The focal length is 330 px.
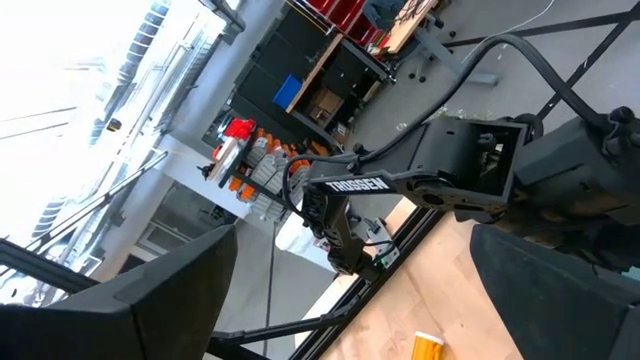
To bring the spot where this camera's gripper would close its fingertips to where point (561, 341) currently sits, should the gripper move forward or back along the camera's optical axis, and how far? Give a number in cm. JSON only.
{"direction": "back", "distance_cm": 3.8}

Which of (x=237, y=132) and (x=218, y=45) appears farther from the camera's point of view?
(x=218, y=45)

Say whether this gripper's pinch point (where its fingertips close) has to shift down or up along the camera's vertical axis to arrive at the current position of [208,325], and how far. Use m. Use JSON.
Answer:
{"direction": "down", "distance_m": 0.021}

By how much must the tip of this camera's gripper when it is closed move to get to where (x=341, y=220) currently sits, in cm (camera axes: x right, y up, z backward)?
(2.4, -4.6, -43.4)

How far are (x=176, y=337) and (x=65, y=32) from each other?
12.831 feet

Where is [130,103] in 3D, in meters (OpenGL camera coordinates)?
(-2.464, 1.017, -4.142)

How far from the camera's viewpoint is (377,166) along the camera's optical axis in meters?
0.327

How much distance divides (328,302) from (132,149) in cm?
469.1

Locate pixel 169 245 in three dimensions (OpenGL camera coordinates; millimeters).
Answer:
(-2392, -1001, -5073)

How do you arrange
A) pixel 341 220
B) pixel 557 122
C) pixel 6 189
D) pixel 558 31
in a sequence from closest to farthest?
pixel 341 220 < pixel 557 122 < pixel 558 31 < pixel 6 189

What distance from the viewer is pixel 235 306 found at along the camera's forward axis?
172.66 inches

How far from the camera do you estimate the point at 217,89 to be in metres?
4.866

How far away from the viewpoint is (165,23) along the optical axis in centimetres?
374.4

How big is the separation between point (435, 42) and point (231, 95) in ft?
10.405

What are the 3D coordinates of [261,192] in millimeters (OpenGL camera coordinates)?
(-519, -91, -2821)

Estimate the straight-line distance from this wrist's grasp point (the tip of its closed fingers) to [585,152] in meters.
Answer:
0.174

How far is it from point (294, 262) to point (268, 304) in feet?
1.747

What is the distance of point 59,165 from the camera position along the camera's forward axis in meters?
3.717

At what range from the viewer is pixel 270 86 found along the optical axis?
182.97 inches

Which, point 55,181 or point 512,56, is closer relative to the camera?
point 512,56

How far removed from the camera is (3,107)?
281.1 cm

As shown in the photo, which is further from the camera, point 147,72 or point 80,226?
point 80,226

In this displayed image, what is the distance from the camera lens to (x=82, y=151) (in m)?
3.860

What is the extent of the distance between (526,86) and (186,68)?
4.114m

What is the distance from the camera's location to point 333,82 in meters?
4.421

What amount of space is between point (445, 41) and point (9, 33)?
13.141 feet

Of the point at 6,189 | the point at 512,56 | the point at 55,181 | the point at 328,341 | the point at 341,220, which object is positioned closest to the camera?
the point at 341,220
